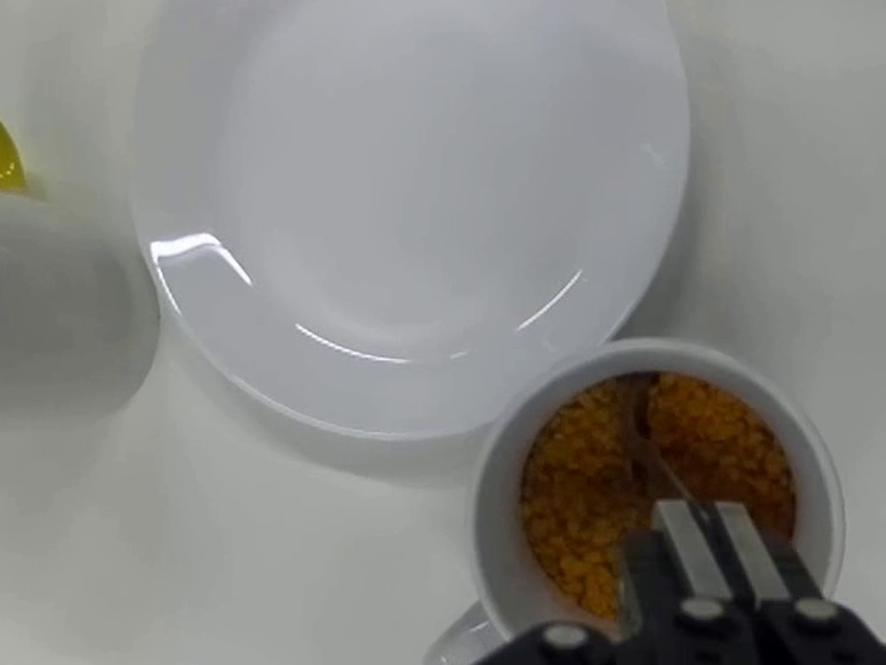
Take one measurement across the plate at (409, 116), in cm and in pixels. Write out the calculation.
True size ≈ 19.3 cm
Edges: (131, 188), (680, 195)
Size in pixels = √((680 − 131)² + (195 − 188)²) = 549 px
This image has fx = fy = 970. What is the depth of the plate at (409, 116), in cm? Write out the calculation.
Distance from the camera = focal length × true size / size in pixels = 970 × 19.3 / 549 = 34.1 cm
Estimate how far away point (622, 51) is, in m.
0.31
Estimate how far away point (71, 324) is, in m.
0.30
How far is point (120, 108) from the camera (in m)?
0.35
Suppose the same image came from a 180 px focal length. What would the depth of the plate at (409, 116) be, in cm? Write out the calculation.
Distance from the camera = focal length × true size / size in pixels = 180 × 19.3 / 549 = 6.3 cm
